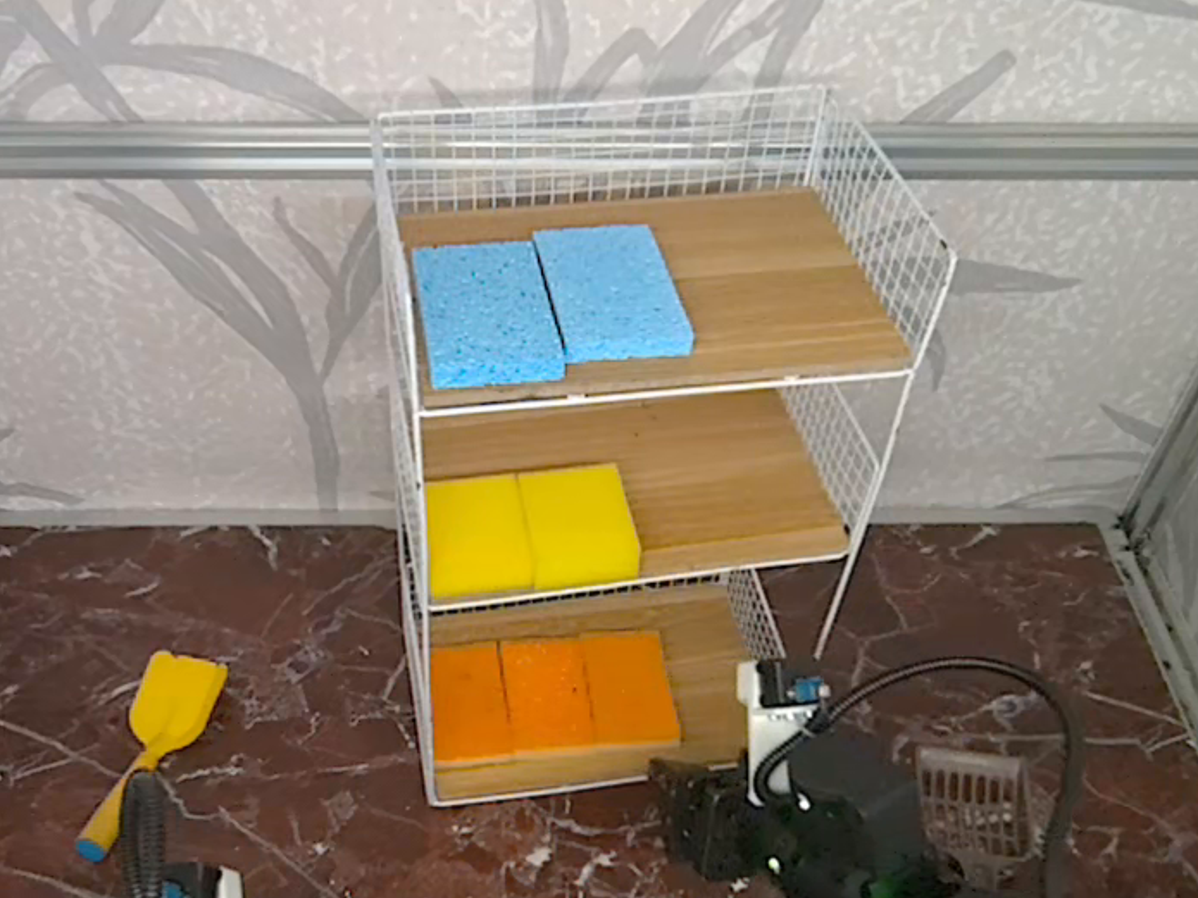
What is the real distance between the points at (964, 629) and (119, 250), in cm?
81.5
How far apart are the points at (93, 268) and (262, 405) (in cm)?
19.2
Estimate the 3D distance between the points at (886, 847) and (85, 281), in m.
0.795
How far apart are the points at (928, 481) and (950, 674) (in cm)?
23.3
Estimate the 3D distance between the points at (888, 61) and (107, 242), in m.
0.628
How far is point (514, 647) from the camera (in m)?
1.111
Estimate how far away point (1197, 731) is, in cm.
110.7
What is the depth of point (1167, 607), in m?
1.232
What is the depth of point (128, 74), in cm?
94.2
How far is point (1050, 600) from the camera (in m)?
1.180
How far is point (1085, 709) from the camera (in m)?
1.099
